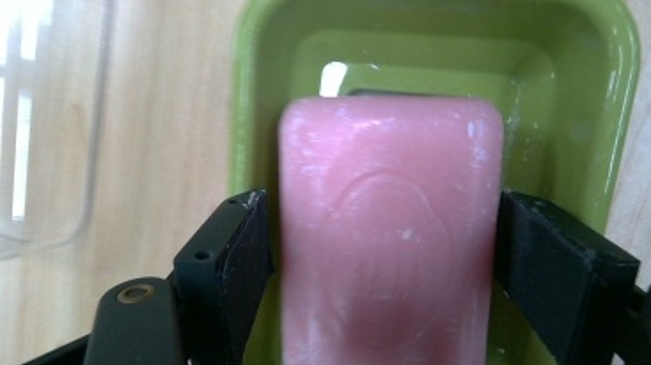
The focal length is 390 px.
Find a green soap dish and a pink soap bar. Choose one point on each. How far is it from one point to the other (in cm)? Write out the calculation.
Green soap dish: pixel (538, 55), depth ≈ 10.3 cm
Pink soap bar: pixel (389, 172), depth ≈ 7.6 cm
Difference in the image plane ≈ 5.5 cm
Depth difference = 10.3 − 7.6 = 2.7 cm
Total distance = √(difference in the image plane² + depth difference²) = √(5.5² + 2.7²) = 6.1 cm
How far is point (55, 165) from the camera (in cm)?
14.2
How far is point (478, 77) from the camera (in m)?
0.112
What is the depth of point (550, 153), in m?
0.099
